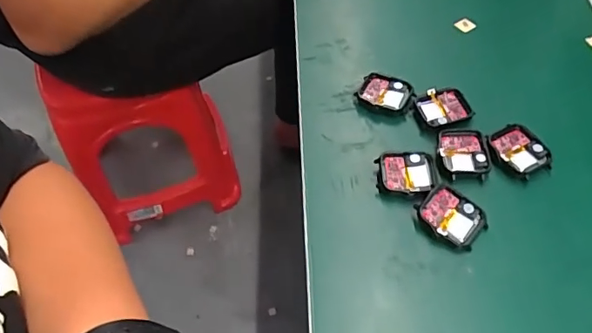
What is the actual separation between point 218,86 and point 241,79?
6.7 centimetres

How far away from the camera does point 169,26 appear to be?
0.673 meters

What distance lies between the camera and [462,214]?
1.170ft

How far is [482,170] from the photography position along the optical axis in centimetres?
37.9

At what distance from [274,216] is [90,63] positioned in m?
0.619

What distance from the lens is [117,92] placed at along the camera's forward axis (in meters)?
0.825

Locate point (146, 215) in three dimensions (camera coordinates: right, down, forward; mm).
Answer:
(-334, 110, 1095)

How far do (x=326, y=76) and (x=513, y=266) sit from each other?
224mm

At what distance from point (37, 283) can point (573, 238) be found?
354 millimetres

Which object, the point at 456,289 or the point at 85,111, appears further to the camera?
the point at 85,111

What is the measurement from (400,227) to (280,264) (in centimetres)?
84.4

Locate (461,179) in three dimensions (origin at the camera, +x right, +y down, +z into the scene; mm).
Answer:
(128, 10, 378)

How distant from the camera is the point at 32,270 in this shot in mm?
285

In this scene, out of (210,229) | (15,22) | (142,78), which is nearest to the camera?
(15,22)

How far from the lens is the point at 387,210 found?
1.215 ft

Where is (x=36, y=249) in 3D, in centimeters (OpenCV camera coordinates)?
(-15.4, 4.9, 29.1)

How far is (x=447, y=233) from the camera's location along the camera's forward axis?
1.139ft

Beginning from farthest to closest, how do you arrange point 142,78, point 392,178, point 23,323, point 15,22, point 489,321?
point 142,78
point 15,22
point 392,178
point 489,321
point 23,323

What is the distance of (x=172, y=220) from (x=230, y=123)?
10.85 inches

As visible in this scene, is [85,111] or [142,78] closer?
[142,78]

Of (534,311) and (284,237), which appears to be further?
(284,237)

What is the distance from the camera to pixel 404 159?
38.5cm

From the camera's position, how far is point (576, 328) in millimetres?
315
